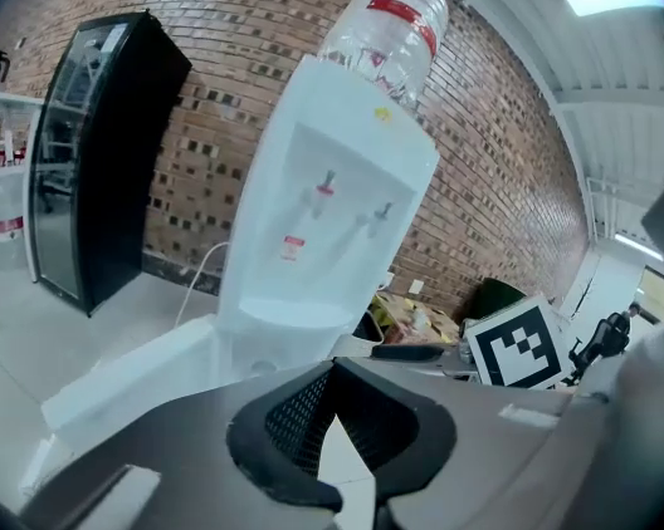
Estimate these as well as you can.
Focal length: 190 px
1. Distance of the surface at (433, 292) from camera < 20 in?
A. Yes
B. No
B.
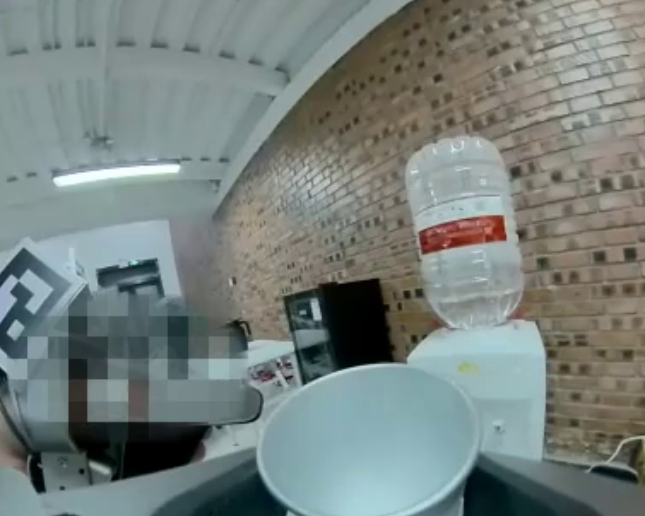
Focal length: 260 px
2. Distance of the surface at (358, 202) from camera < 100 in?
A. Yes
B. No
A.
